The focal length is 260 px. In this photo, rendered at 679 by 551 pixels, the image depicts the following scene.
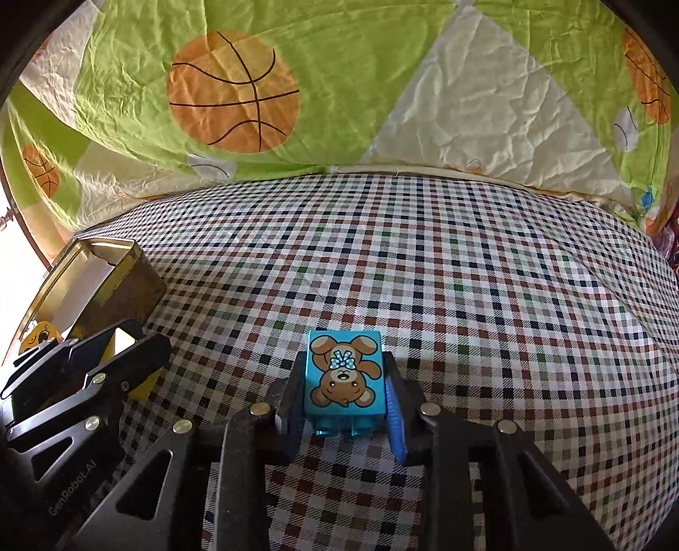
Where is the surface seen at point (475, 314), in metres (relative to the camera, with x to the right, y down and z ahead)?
(0.083, 0.014, 0.148)

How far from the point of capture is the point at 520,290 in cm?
15.6

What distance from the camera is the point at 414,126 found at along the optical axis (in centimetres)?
21.5

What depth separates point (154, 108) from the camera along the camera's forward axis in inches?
7.47

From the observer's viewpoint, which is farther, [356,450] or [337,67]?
[337,67]

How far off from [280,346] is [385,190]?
19.2 cm

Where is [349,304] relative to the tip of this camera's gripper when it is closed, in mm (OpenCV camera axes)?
(3, -29, 34)

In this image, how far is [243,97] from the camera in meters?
0.196

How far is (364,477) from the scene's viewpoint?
96 mm

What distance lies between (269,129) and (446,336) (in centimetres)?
25.3

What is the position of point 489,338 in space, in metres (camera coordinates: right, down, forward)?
(0.087, 0.028, 0.136)

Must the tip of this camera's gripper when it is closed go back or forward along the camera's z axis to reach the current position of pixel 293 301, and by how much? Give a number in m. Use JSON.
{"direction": "forward", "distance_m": 0.040}

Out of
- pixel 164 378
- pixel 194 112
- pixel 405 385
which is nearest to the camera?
pixel 405 385

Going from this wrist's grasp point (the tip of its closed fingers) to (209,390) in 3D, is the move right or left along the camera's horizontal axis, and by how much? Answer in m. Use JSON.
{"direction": "left", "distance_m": 0.078}

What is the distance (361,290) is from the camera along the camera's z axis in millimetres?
170

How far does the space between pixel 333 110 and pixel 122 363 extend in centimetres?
26.1

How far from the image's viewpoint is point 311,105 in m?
0.206

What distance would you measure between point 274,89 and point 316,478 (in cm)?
30.4

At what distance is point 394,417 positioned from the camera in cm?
8.1

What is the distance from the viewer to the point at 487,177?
0.245 m

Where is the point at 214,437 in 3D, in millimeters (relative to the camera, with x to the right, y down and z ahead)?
(-41, 47, 67)

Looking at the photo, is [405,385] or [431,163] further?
[431,163]

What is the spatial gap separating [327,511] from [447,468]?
2.84 inches

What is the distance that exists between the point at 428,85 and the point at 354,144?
3.96 inches

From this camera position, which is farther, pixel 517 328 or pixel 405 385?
pixel 517 328

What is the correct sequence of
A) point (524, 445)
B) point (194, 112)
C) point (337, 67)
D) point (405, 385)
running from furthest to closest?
point (194, 112), point (337, 67), point (405, 385), point (524, 445)

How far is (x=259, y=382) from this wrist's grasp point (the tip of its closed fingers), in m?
0.049
